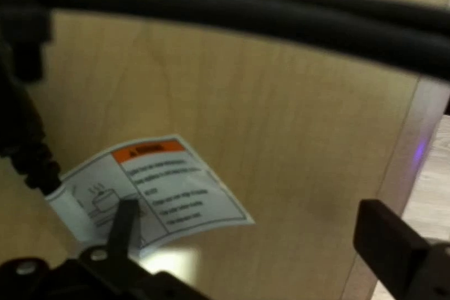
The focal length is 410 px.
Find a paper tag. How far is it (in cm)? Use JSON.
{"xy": [151, 170], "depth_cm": 14.9}
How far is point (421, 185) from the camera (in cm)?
111.2
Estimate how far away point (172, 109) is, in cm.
14.9
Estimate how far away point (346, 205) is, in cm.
17.2
